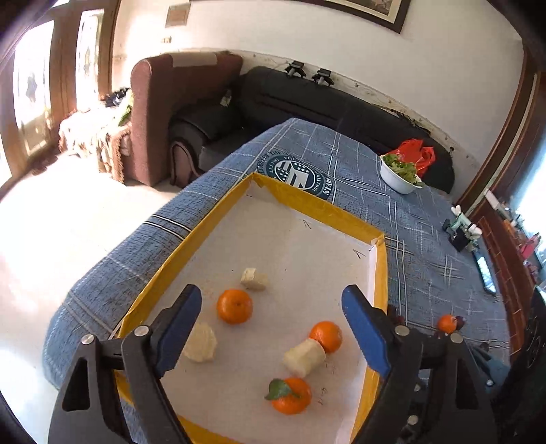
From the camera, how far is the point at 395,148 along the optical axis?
1237 mm

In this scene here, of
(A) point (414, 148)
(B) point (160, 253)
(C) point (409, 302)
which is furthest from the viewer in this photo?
(A) point (414, 148)

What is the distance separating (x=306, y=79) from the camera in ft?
4.15

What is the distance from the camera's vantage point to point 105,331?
137 millimetres

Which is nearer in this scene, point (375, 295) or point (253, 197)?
point (375, 295)

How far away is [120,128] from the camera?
3.499ft

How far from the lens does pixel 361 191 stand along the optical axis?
43.8 cm

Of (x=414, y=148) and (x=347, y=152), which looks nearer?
(x=347, y=152)

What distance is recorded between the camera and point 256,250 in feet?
0.85

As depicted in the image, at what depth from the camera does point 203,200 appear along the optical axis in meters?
0.29

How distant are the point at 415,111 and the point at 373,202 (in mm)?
1487

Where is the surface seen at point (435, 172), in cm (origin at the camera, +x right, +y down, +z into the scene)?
(123.4, -43.2, 119.2)

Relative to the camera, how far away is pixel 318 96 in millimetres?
1231

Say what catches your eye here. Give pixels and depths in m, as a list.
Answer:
- yellow-rimmed white tray (317, 204): 0.308 m
- sofa (307, 99): 1.251 m

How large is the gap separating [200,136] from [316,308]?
3.823 ft

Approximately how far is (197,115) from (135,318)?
4.188ft

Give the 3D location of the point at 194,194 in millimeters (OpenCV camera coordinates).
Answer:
(-116, -52, 295)

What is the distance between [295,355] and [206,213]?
0.20 metres
